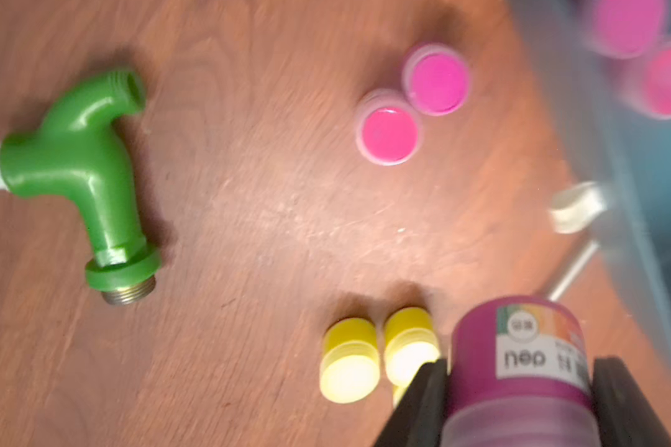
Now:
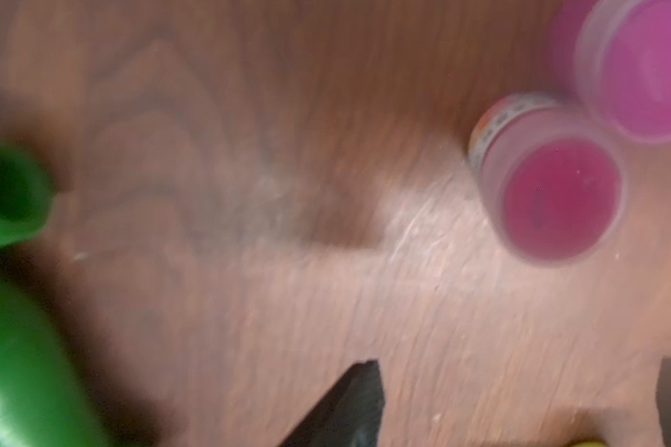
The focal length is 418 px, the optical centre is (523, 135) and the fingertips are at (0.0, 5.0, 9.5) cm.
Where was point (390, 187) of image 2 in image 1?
[313, 122]
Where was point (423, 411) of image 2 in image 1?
[314, 260]
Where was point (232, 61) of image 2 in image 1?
[244, 50]
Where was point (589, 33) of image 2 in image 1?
[409, 64]
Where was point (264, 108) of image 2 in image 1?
[254, 75]
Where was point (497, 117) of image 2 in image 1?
[369, 95]
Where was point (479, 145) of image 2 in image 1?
[359, 106]
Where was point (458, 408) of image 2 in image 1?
[336, 264]
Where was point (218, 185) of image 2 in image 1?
[224, 108]
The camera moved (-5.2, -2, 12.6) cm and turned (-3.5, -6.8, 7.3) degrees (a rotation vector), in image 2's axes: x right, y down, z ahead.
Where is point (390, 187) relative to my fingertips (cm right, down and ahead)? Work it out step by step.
Same point in image 1: (313, 122)
Lens distortion: small, but non-square pixels can throw off triangulation
Depth by eye ≈ 11.6 cm
Right of the camera = (x - centre x) · depth / focal length = (390 - 523) · 11.6 / 418 = -3.7 cm
Down from the camera = (y - centre y) · depth / focal length = (187 - 135) · 11.6 / 418 = 1.4 cm
Offset = (right, down, depth) - fingertips = (-3.7, 1.4, 11.6) - (0.0, 5.0, 9.5) = (-3.7, -3.6, 2.1) cm
Would the fingertips close on that exact spot? no
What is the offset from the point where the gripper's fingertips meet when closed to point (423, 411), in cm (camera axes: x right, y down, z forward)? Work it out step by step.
Same point in image 1: (314, 260)
Lens distortion: small
Corrected for the turn = (314, 260) rotated by (3.5, 6.8, -7.3) degrees = (390, 248)
Disparity in y = 248 - 411 = -163 px
Pixels from centre = 248 - 135 = 113 px
Depth = (focal length · move down - pixels from centre · move ahead) / disparity = (418 · (-2) - 113 · 12.6) / (-163) = (-836 - 1423.8) / (-163) = -2259.8 / (-163) = 13.9 cm
Right of the camera ≈ -3.3 cm
Down from the camera ≈ 8.6 cm
Offset = (right, down, depth) - fingertips = (-3.3, 8.6, 13.9) - (0.0, 5.0, 9.5) = (-3.3, 3.6, 4.4) cm
Would the fingertips close on that exact spot? no
